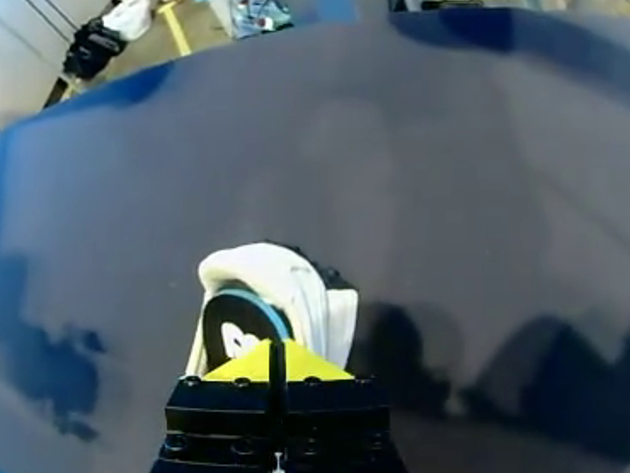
**What depth does the camera see the sneaker at 257,295 at (cm)? Digits only.**
17.0

**closer one? the spot at 179,193 / the spot at 395,322**
spot at 395,322

**How far away does the spot at 319,160 sit from the point where this was shot (cm)? Digits only.**
31.7

**Please tell me whether the spot at 252,276 or the spot at 246,128 is farther from the camera.**
spot at 246,128

**Who is nearer to the camera, the spot at 7,147 or the spot at 75,412?**
spot at 75,412

**Judging from the image, how far is the spot at 7,147 from the sneaker at 257,295 (cm)? Digits only.**
68.3

**In the actual world, the spot at 179,193 is how far from the spot at 252,276 (cm)? Digits only.**
21.6

